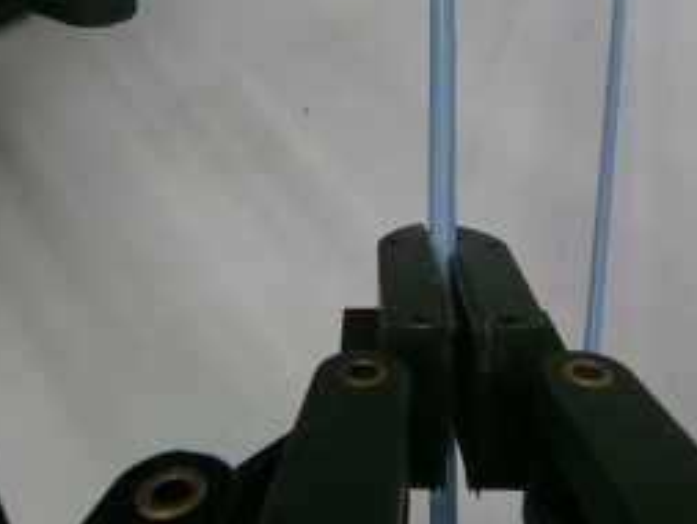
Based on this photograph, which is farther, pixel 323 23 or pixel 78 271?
pixel 323 23

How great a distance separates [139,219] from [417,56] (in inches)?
5.11

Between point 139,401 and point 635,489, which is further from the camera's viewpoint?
point 139,401

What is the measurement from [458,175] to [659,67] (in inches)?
3.56

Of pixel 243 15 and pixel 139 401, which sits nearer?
pixel 139 401

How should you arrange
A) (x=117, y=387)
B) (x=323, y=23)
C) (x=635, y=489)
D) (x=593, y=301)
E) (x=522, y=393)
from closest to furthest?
(x=635, y=489), (x=522, y=393), (x=593, y=301), (x=117, y=387), (x=323, y=23)

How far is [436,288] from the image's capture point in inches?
3.35

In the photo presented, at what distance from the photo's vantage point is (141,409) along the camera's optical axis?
206mm

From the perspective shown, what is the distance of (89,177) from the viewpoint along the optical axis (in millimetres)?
250

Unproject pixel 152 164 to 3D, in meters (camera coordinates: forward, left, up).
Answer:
(0.247, 0.079, 0.040)

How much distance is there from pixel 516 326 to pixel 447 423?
0.70 inches

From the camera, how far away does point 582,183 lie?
0.684ft

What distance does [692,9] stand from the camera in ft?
0.752

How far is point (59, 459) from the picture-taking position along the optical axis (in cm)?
20.5

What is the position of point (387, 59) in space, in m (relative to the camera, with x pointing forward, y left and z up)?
(0.247, -0.016, 0.085)

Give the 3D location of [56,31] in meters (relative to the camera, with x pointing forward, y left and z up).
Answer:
(0.290, 0.139, 0.110)

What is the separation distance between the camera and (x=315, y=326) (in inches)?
8.14

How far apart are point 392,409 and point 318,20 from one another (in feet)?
0.769

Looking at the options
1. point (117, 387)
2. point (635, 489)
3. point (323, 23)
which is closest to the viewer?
point (635, 489)

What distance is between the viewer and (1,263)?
241 millimetres

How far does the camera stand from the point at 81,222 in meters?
0.242

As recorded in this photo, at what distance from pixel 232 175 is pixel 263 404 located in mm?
91

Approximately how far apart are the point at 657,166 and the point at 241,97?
0.166 metres
